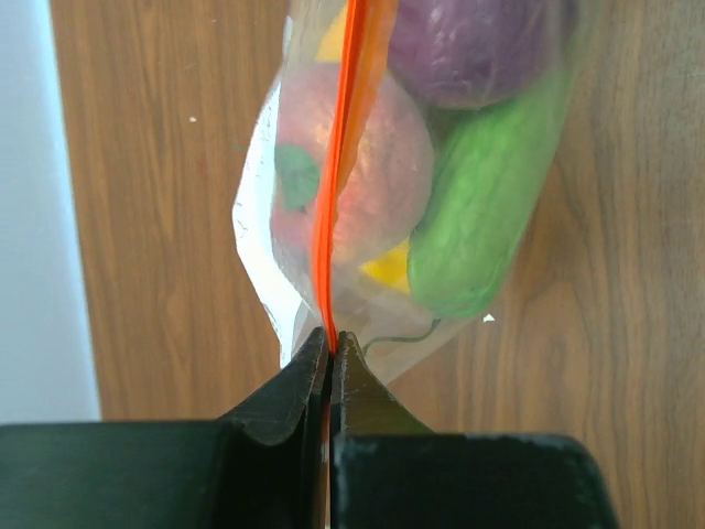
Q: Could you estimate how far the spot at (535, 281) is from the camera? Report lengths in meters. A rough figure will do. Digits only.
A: 0.29
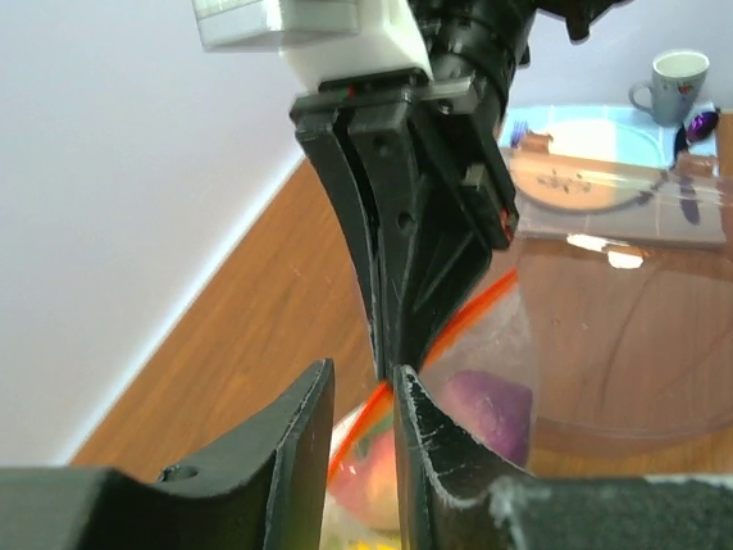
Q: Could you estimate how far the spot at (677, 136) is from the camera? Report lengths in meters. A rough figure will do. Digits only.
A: 0.72
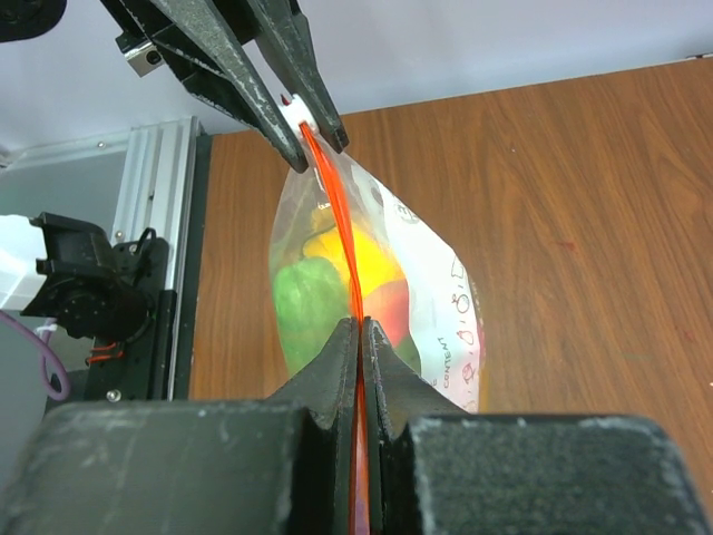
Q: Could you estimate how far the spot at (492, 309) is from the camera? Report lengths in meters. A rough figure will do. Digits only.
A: 0.44
